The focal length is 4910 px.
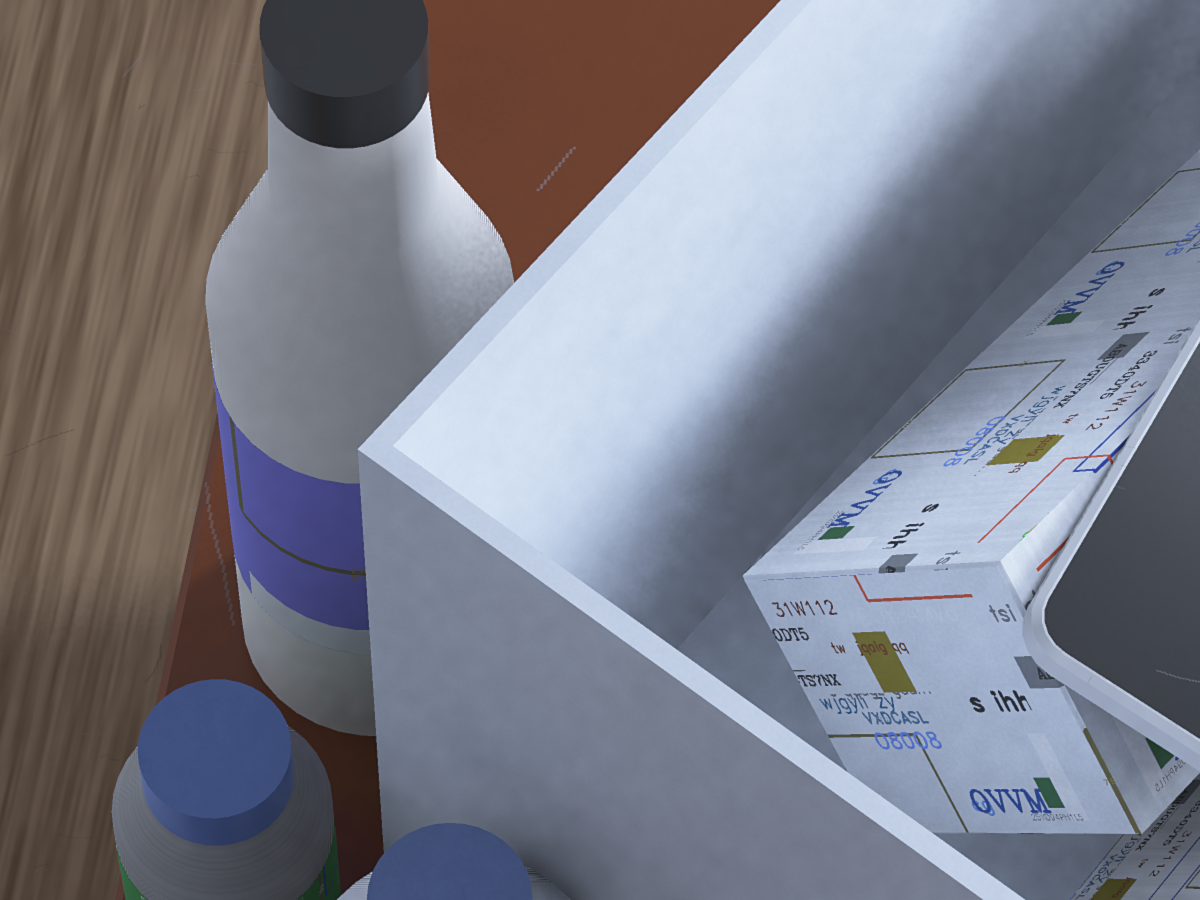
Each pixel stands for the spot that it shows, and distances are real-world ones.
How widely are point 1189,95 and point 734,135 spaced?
26.6 centimetres

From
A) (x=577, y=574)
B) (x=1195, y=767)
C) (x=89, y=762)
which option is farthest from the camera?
(x=89, y=762)

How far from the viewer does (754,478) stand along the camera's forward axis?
1.040 metres

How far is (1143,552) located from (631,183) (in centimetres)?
12.9

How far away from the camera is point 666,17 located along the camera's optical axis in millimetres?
1150

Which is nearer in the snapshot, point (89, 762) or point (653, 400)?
point (653, 400)

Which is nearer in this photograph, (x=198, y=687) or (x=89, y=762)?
(x=198, y=687)

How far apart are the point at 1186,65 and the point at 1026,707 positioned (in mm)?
249

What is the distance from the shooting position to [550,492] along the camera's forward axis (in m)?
0.931

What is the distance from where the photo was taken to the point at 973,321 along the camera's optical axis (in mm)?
1108

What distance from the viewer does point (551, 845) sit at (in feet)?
3.030

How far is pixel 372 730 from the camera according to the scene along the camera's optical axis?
1058mm

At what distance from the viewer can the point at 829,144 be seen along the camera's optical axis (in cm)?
94.8

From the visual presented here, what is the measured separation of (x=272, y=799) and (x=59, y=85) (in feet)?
3.863

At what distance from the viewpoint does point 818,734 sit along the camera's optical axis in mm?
1059

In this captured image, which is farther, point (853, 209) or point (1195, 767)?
point (853, 209)

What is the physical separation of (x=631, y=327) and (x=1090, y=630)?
102 mm

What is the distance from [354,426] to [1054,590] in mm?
137

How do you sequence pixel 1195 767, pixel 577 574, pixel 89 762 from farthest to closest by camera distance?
pixel 89 762 → pixel 577 574 → pixel 1195 767

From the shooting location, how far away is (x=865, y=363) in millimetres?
1059

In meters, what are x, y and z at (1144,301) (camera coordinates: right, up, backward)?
(0.111, 0.030, -1.000)

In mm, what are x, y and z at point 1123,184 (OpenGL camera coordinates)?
(120, 61, -1126)

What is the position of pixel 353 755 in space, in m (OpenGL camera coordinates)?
(-0.053, -0.066, -1.058)
